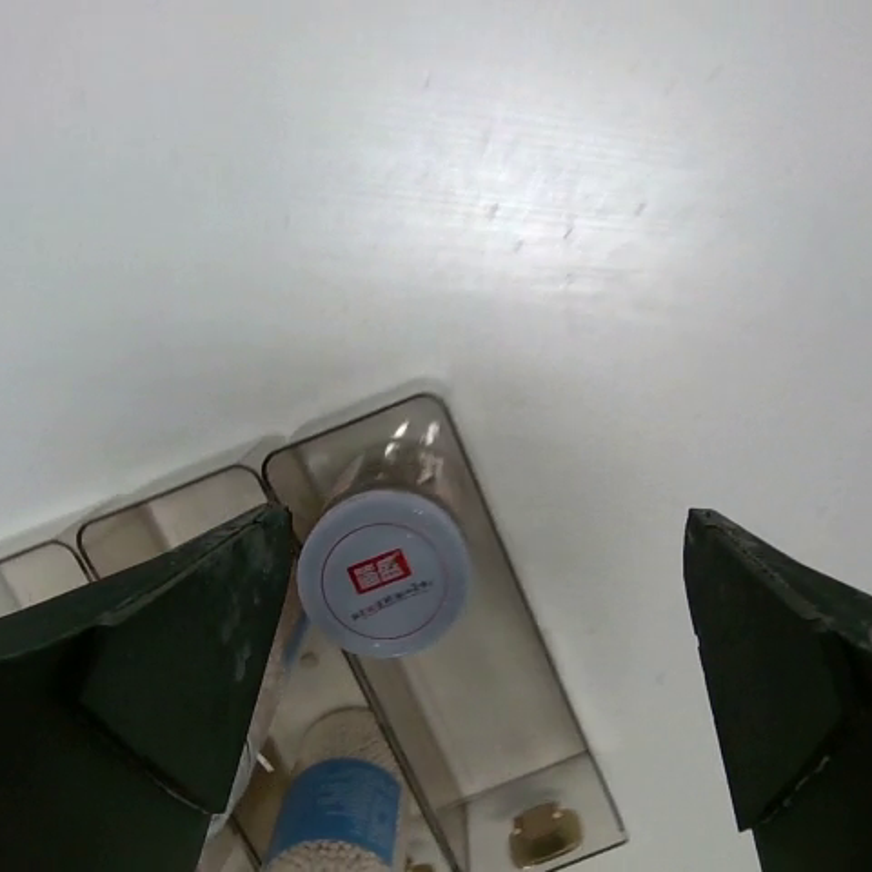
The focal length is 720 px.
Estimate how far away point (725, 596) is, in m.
0.12
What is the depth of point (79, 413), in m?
0.33
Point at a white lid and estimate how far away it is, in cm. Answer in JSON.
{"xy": [384, 562], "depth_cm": 25.1}
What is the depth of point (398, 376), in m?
0.34
